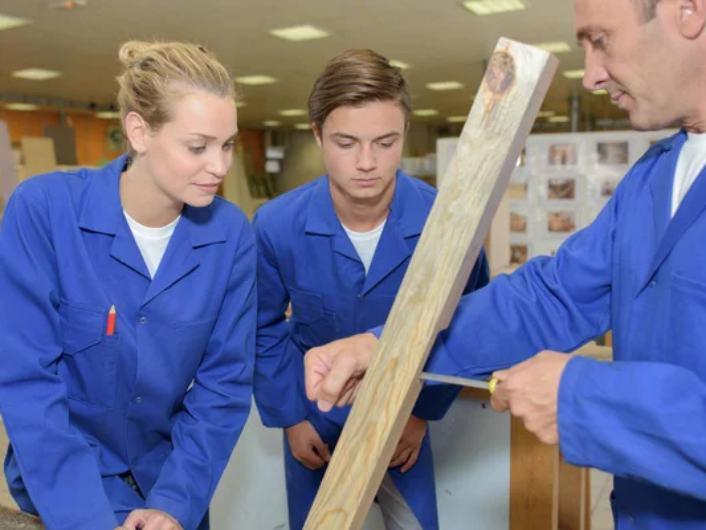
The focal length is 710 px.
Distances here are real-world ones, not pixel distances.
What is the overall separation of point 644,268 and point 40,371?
3.35 feet

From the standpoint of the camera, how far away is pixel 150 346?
1.34m

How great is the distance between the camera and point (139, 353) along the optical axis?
133 centimetres

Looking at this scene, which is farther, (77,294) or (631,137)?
(631,137)

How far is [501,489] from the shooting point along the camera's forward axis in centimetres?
201

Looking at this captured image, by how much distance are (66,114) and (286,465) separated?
15244 mm

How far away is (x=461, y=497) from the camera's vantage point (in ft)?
6.81

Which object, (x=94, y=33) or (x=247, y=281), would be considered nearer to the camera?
(x=247, y=281)

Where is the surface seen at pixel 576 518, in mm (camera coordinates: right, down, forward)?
(719, 815, 2262)

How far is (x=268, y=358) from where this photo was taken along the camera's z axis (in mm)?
1873

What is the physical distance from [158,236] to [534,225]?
13.8ft

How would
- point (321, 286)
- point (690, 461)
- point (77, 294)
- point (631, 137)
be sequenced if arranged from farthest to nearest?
1. point (631, 137)
2. point (321, 286)
3. point (77, 294)
4. point (690, 461)

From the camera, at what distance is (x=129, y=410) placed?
136 cm

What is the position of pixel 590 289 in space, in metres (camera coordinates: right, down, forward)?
(0.41, 0.04, 1.23)

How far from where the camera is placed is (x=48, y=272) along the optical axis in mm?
1280

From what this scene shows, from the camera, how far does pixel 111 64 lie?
34.0 ft

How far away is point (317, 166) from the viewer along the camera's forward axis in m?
19.3

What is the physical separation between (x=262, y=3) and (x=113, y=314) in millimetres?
6309

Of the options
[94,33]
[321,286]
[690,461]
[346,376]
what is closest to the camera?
[690,461]

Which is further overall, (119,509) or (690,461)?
(119,509)

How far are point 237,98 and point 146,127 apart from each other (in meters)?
0.23

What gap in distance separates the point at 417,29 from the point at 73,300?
7502mm

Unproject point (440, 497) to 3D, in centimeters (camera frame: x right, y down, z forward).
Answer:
(26, 69, 210)
